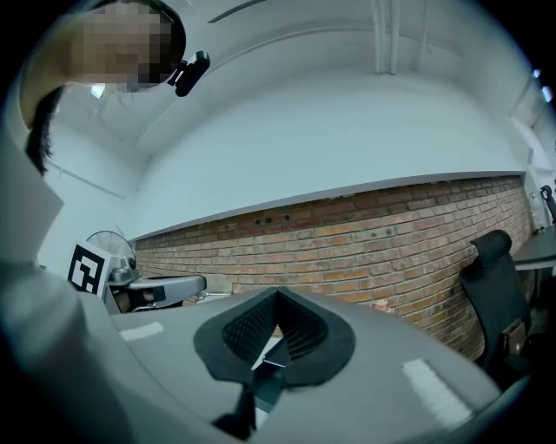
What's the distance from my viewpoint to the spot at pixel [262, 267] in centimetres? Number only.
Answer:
73.9
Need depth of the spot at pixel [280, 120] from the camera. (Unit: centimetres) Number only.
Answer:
85.3
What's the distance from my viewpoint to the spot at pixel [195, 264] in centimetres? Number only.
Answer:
92.3
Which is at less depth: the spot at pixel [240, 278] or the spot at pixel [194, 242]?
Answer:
spot at pixel [240, 278]
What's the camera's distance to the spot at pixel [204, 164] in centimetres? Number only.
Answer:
99.6
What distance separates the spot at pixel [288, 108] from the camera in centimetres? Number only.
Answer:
87.5
